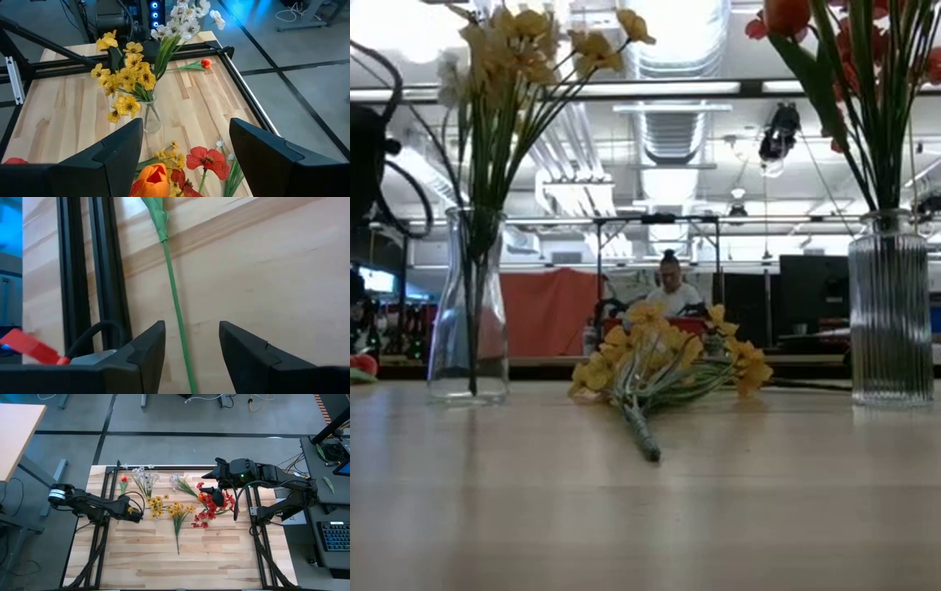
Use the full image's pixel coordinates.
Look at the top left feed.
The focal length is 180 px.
Seen from the wrist camera, the orange tulip at (153, 178) sits off the gripper axis vertically, at 56 millimetres down.
Projected onto the approach axis, the distance from the fingertips to the orange tulip at (153, 178) comes to 15 millimetres.
In the left-right direction, the orange tulip at (153, 178) is displaced from the claw by 27 millimetres to the left.
